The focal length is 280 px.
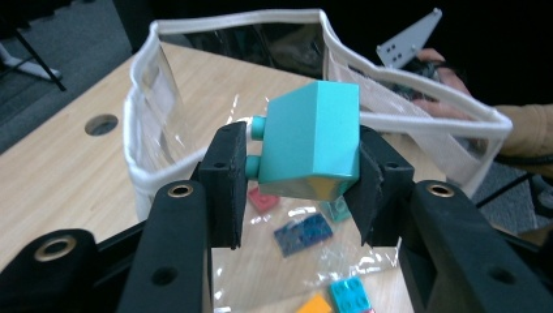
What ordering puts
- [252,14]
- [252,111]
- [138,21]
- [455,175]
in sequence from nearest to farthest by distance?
[455,175]
[252,14]
[252,111]
[138,21]

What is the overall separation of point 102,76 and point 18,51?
644 mm

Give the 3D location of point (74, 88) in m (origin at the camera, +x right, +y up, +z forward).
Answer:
(-1.120, 0.383, 1.561)

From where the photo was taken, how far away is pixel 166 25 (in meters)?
0.26

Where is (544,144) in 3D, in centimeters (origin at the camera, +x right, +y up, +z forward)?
(34.8, 1.7, 36.5)

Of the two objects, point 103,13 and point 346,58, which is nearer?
point 346,58

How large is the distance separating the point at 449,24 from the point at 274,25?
82.2cm

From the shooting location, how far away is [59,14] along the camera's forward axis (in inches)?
82.91

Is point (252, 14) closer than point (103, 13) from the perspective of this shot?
Yes

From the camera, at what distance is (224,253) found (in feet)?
1.05

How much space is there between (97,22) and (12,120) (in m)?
1.02

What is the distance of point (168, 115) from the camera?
0.26 meters

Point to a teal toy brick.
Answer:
(313, 138)

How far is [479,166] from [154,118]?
0.789 feet

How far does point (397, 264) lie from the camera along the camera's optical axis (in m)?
0.32

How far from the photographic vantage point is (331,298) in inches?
11.21

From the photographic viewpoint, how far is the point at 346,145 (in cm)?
9.5

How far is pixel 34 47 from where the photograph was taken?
1815 millimetres
